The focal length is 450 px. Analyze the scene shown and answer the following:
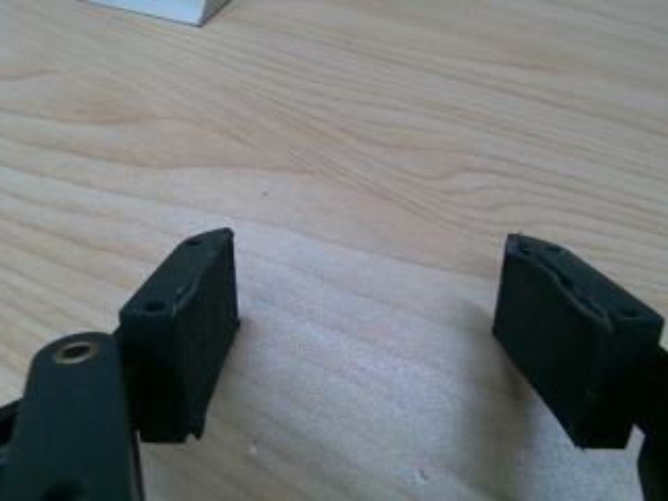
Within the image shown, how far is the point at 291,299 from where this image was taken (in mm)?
110

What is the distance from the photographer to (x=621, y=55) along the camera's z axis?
0.586 ft

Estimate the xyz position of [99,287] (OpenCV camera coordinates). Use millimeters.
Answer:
(-58, 9, 110)

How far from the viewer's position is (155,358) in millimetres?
60

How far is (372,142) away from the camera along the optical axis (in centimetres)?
14.4

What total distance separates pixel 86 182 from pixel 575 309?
128 millimetres

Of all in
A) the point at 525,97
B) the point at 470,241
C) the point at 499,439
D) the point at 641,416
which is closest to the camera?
the point at 641,416

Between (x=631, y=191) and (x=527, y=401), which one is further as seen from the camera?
(x=631, y=191)

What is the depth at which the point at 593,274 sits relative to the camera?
78 mm

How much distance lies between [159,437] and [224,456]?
0.089ft

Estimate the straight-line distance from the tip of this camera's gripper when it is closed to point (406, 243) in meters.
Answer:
0.017

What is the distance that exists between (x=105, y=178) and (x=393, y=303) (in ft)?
0.299

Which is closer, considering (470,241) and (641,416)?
(641,416)

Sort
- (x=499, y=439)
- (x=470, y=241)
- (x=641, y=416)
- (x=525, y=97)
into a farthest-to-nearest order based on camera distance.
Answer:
(x=525, y=97)
(x=470, y=241)
(x=499, y=439)
(x=641, y=416)

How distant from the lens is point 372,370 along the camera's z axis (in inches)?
3.93

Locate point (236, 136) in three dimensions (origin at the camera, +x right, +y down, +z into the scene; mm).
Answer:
(-31, -36, 144)

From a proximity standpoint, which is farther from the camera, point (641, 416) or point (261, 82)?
point (261, 82)

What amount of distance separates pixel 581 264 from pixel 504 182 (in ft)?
0.192

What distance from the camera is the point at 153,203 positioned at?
0.127 m

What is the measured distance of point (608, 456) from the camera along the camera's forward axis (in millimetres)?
90

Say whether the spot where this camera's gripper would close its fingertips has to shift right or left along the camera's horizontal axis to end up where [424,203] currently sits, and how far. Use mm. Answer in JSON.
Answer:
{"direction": "right", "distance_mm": 18}

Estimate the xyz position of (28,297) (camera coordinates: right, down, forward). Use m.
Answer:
(-0.074, 0.011, 0.108)

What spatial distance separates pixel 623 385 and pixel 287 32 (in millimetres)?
170

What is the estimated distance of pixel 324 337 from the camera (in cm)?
10.4

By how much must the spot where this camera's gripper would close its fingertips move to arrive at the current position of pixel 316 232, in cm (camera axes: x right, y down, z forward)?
(-1.3, -1.3, 0.9)

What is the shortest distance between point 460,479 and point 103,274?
94 mm

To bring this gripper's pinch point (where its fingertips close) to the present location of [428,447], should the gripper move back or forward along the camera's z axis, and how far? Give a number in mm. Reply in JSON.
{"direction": "back", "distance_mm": 22}
